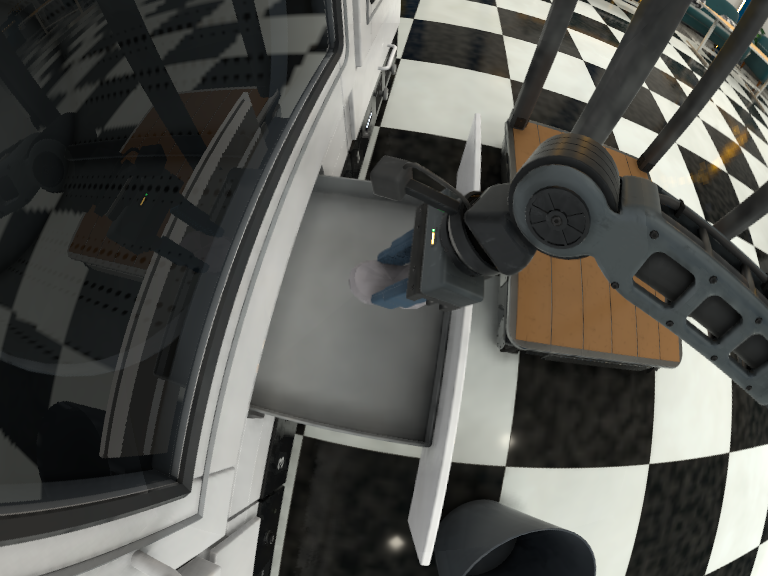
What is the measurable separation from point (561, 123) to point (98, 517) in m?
1.582

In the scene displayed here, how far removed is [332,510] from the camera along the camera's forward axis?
2.210 ft

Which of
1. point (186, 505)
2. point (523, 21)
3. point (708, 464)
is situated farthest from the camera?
point (523, 21)

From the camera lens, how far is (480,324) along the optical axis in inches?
33.25

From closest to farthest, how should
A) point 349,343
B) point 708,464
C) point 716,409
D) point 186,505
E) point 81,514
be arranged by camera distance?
point 81,514 → point 186,505 → point 349,343 → point 708,464 → point 716,409

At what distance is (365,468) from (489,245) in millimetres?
676

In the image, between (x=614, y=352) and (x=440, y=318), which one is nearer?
(x=440, y=318)

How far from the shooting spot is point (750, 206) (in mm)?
420

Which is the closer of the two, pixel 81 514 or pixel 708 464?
pixel 81 514

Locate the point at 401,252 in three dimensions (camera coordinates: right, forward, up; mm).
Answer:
(19, 362, 38)

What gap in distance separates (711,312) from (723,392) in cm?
126.1

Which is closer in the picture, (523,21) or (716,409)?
(716,409)

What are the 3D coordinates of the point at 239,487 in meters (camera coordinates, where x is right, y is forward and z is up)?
(-0.197, 0.375, -0.271)

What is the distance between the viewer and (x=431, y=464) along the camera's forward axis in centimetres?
37.6

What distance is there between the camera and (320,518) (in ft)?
2.181

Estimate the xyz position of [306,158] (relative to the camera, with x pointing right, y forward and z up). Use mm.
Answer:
(-89, 362, 149)

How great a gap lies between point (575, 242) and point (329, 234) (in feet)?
1.434

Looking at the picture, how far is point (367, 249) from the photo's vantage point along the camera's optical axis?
1.797 ft

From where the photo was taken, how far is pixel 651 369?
0.727 metres

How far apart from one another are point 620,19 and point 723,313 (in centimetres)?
363.0

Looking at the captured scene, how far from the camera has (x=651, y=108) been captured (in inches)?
50.65

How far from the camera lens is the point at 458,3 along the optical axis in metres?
1.573

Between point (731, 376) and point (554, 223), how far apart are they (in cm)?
18.5
